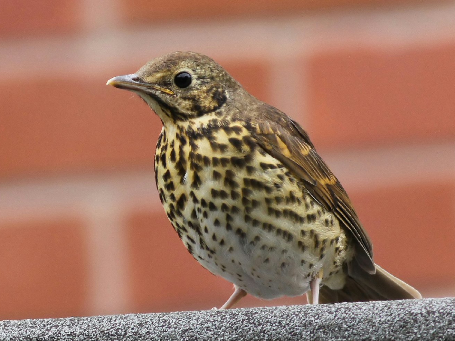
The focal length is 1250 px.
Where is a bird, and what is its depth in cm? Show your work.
Position in the image: (252, 190)
Edge pixels: (142, 67), (354, 301)
Size in the image = sqrt((354 - 142)**2 + (301 - 67)**2) = 316 px
Physical size ~ 14.3 cm
Distance from the camera = focal length * physical size / size in the image = 1250 * 14.3 / 316 = 56.6 cm
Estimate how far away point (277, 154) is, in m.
0.56
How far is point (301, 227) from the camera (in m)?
0.56
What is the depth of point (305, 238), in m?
0.57
